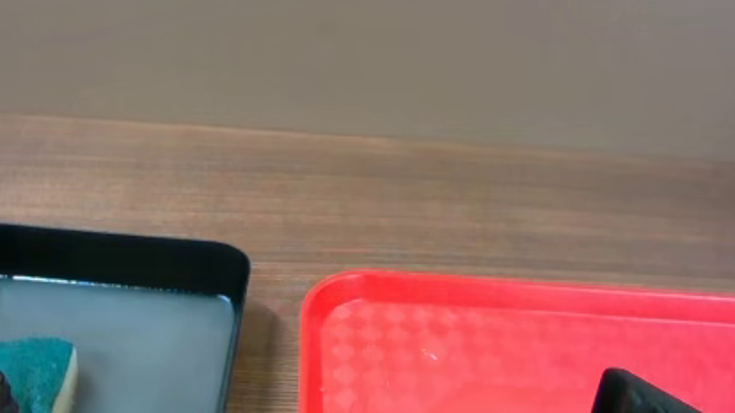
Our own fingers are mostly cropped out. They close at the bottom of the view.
The horizontal offset in the image from the tool tip to the tray near (x=453, y=362) is 3.4 inches right.
The horizontal offset in the image from the tool tip to the sponge is 5.1 inches left.
Depth-wise, along the approach, the tray near (x=453, y=362) lies in front of the fingers by 7.6 inches.
The sponge lies ahead of the gripper tips, along the gripper axis, by 5.5 inches.
